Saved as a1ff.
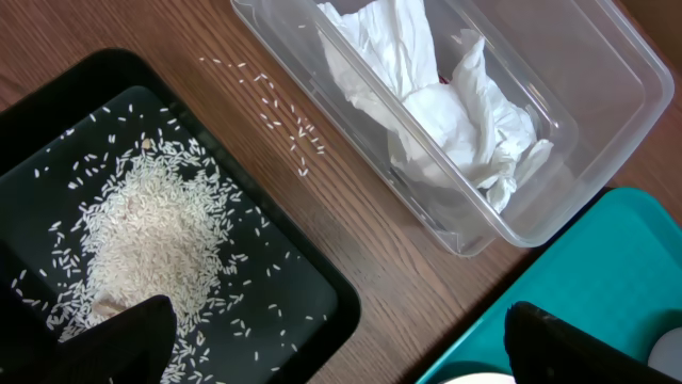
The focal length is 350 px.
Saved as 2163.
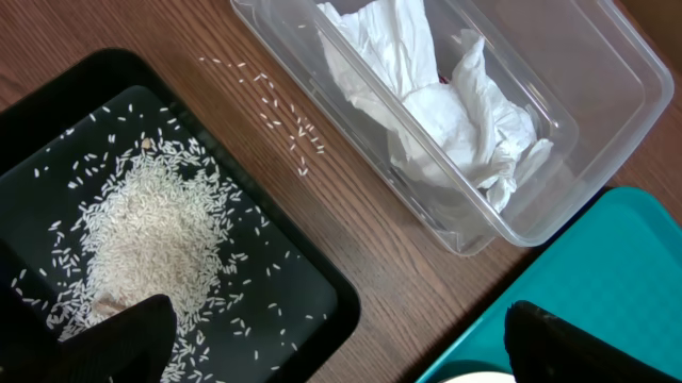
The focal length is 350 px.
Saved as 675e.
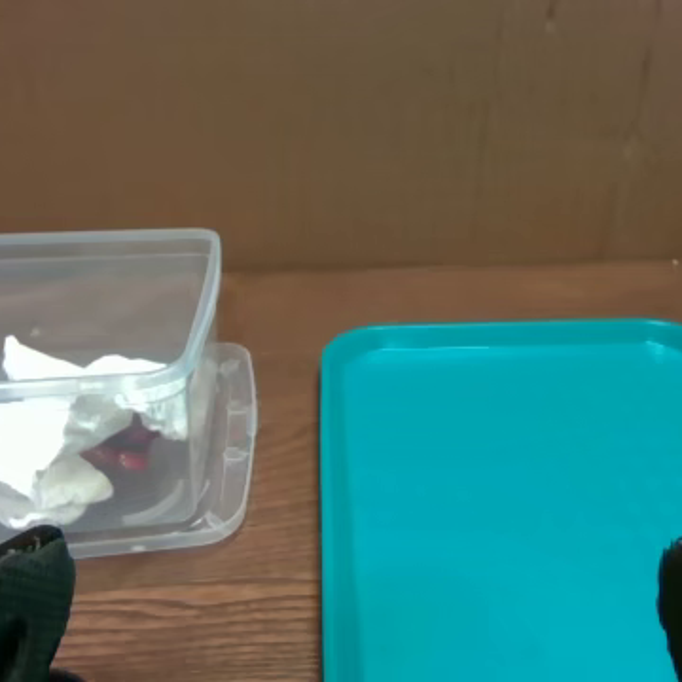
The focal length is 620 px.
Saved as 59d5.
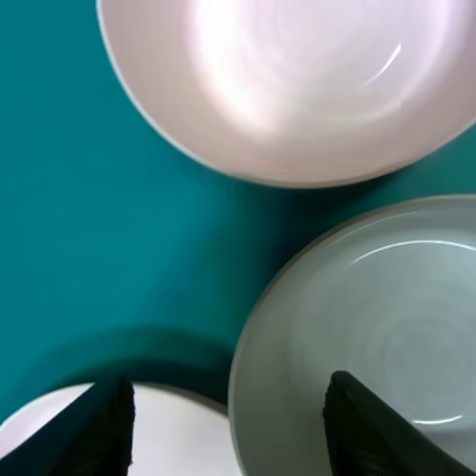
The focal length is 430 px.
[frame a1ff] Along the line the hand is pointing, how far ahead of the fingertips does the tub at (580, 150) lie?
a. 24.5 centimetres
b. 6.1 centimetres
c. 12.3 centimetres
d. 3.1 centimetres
a
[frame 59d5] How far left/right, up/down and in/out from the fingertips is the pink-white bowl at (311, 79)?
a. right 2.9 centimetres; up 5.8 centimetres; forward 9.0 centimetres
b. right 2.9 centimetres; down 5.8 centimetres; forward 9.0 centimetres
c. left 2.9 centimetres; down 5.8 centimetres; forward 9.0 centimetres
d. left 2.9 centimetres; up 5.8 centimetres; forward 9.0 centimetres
a
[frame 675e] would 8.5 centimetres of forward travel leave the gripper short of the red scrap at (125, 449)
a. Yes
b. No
a
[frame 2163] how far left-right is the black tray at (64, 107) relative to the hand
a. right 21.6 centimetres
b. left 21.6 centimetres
b
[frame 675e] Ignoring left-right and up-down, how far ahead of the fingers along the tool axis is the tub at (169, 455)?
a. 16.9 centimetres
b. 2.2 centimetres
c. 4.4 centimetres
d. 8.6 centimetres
a
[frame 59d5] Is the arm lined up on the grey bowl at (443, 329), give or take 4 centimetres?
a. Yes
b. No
b
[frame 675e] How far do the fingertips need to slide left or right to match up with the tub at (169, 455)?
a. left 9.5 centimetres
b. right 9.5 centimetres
a
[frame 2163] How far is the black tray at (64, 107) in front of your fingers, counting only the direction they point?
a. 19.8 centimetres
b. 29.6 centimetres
a
